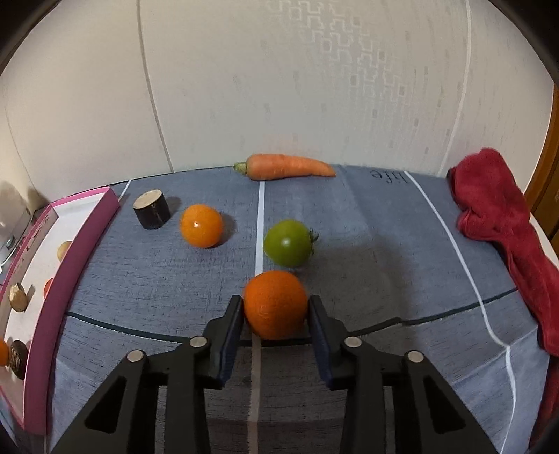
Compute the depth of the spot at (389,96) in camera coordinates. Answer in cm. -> ~18 cm.
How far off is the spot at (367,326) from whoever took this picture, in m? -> ~0.12 m.
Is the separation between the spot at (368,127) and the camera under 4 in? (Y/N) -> N.
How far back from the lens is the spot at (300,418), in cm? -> ~9 cm.
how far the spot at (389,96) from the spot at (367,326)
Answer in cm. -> ~24 cm.
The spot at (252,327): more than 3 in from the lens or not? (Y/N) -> Y.
